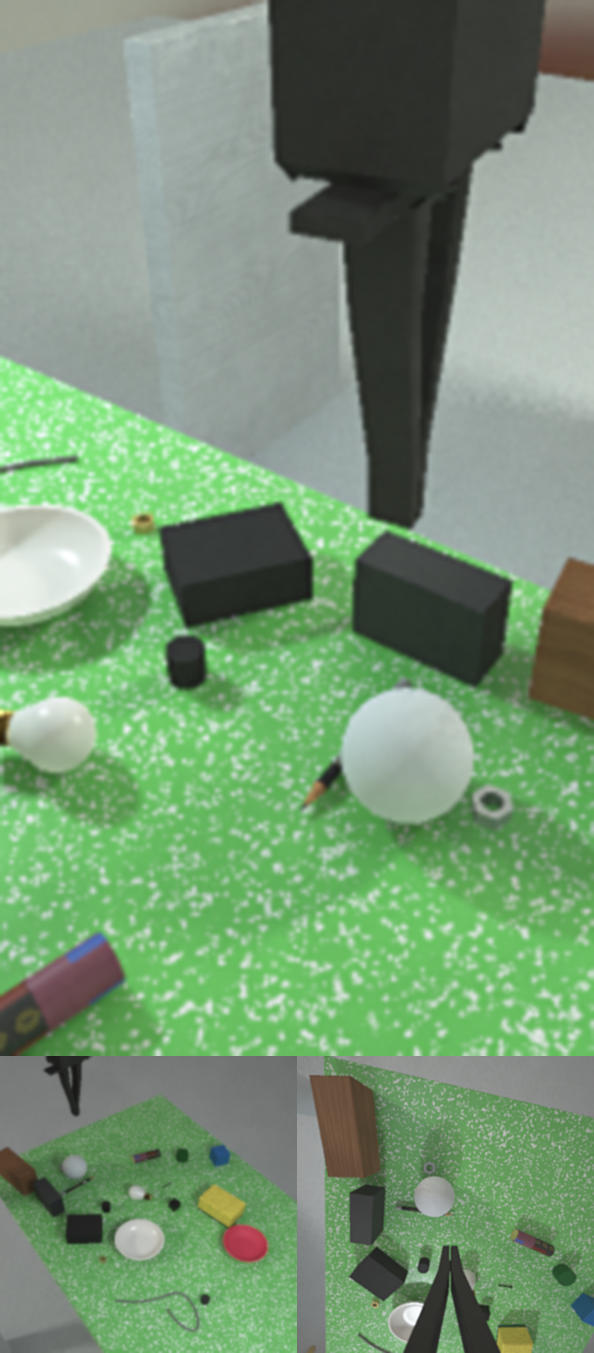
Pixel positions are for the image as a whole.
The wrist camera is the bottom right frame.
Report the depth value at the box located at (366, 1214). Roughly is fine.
25 cm
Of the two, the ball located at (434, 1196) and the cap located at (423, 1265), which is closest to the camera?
the ball
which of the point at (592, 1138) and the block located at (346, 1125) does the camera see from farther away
the point at (592, 1138)
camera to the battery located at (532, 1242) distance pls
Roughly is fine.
30 cm
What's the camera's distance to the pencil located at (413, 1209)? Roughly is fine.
30 cm
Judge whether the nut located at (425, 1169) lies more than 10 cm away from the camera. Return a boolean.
true
